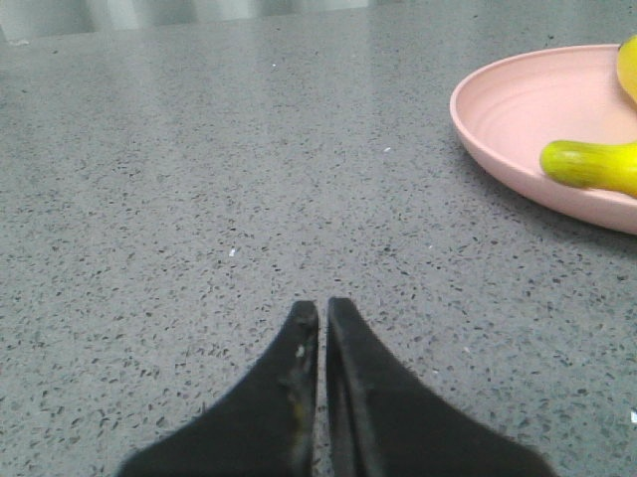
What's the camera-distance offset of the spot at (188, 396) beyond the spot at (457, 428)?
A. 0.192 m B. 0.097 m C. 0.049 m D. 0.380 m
B
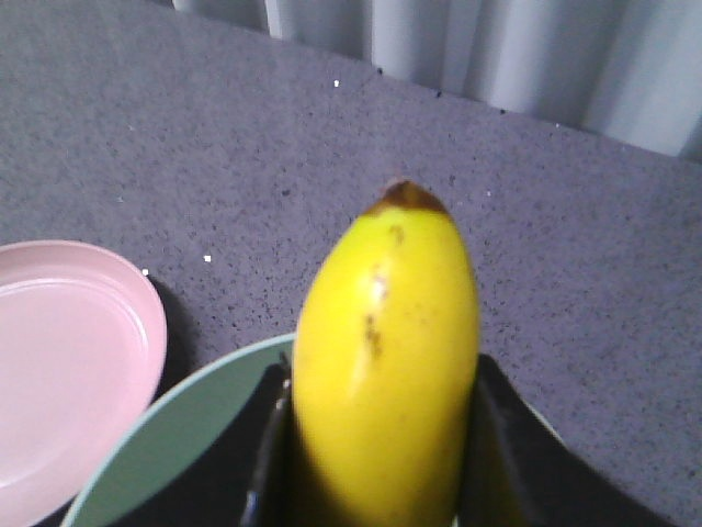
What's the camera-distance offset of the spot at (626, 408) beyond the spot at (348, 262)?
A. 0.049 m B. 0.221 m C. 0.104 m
B
